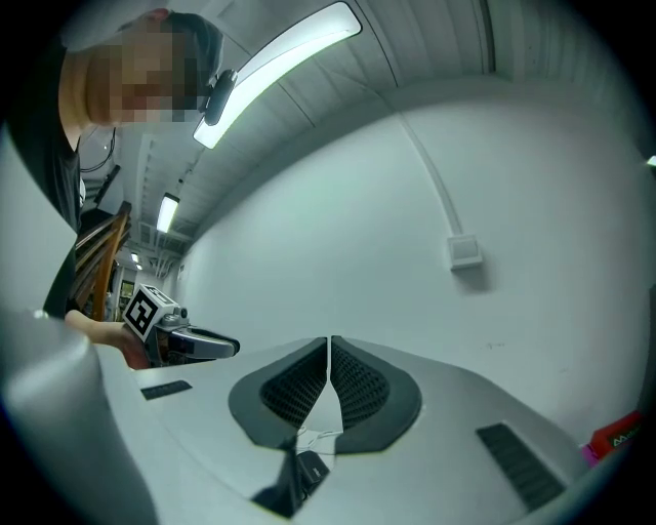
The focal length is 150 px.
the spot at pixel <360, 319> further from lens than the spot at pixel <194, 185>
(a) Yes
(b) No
b
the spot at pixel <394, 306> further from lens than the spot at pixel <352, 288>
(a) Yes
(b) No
b
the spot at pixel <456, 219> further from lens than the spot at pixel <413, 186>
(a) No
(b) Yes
a
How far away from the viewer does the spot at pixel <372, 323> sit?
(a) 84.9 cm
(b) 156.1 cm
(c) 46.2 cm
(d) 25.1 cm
c
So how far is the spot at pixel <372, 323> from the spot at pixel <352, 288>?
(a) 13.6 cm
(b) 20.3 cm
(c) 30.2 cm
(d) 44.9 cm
a
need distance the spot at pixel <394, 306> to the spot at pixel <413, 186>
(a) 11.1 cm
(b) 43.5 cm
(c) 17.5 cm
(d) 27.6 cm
b
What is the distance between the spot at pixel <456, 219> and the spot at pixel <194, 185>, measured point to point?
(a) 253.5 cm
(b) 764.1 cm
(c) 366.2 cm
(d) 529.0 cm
a
